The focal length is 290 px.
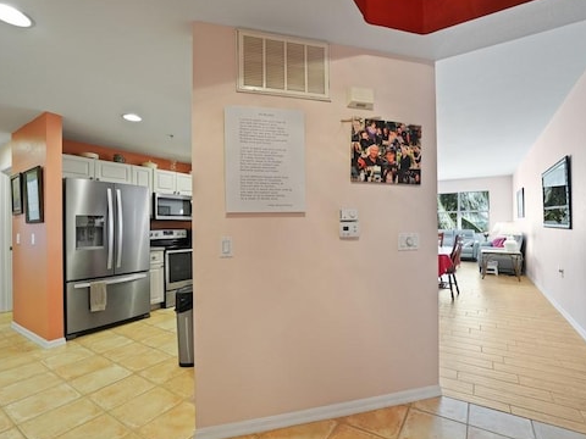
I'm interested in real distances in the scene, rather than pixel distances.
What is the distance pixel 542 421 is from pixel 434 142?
186cm

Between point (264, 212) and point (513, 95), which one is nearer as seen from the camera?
point (264, 212)

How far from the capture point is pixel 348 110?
1.84 meters

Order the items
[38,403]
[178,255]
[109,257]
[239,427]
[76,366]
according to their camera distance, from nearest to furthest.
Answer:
1. [239,427]
2. [38,403]
3. [76,366]
4. [109,257]
5. [178,255]

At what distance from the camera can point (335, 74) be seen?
183 centimetres

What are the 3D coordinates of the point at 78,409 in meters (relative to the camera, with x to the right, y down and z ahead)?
(-1.40, 1.27, 2.03)

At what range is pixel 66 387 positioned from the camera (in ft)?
7.63

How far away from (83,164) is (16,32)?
2056 millimetres

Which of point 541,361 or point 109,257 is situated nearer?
point 541,361

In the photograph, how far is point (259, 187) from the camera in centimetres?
172

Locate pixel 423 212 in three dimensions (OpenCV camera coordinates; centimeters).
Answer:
(92, -4, 191)

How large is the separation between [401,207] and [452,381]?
1.40 m

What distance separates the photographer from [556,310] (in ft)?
11.0

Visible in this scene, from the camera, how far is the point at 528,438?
142 cm

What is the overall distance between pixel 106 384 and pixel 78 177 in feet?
8.17

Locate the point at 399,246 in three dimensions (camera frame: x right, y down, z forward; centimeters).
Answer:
(74, 19, 187)

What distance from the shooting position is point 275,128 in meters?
1.73

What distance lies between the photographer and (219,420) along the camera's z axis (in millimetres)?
1657

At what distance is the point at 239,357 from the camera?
169 cm

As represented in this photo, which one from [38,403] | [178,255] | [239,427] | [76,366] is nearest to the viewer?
[239,427]

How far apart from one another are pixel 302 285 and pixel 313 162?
0.76m

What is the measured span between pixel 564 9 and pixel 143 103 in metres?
3.20

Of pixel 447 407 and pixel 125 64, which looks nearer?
pixel 447 407
